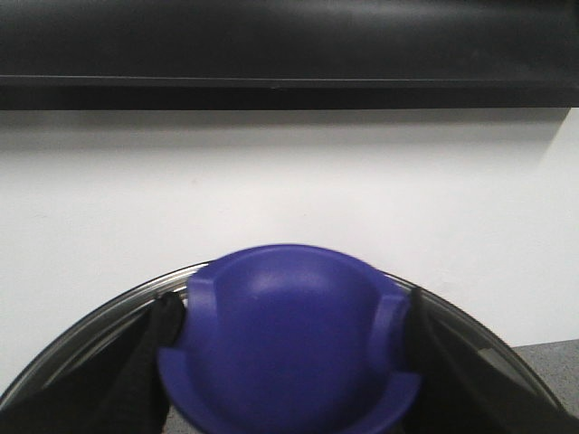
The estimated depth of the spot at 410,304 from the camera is 109 mm.
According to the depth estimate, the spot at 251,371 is 107 mm from the camera.
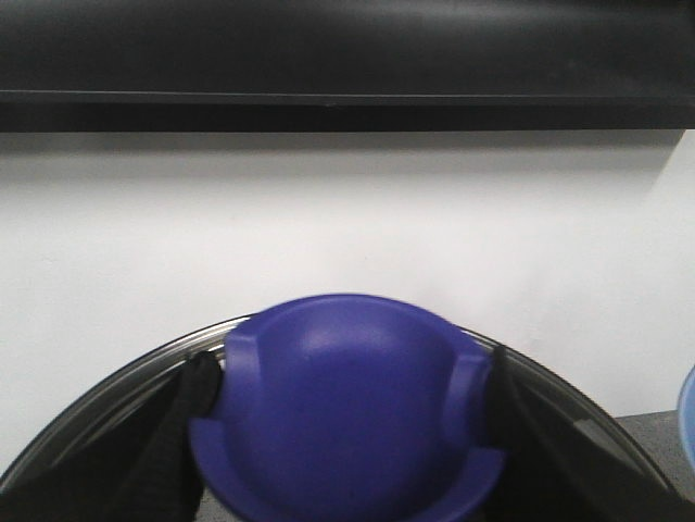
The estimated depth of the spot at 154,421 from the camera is 81 mm.
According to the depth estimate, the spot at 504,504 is 95 mm from the camera.
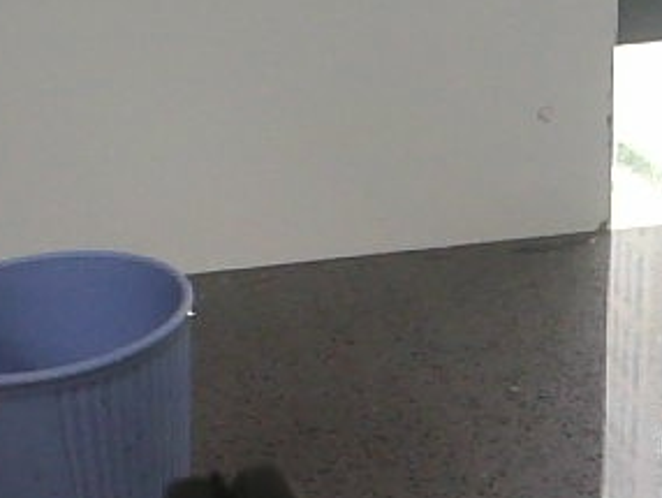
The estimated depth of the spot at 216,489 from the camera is 109 mm.
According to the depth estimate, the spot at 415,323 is 521 mm from the camera.
